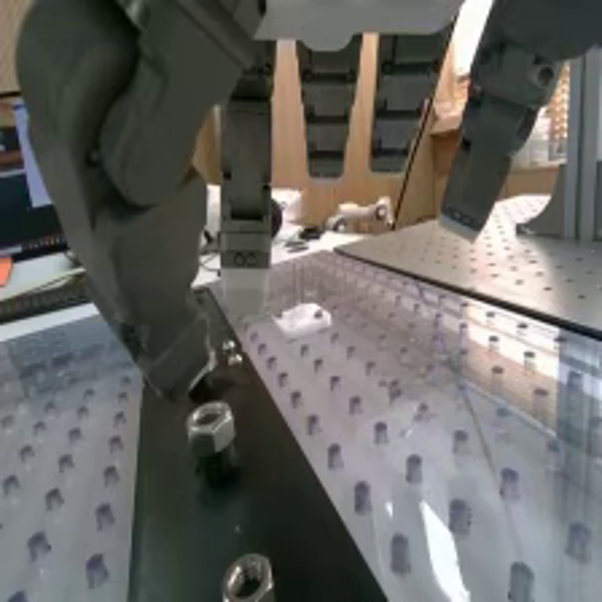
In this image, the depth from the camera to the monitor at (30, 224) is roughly 96.1 cm.
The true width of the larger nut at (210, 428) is 1.8 cm.
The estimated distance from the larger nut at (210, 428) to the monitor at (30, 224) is 107.9 cm.
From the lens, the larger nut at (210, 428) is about 14.8 cm away.
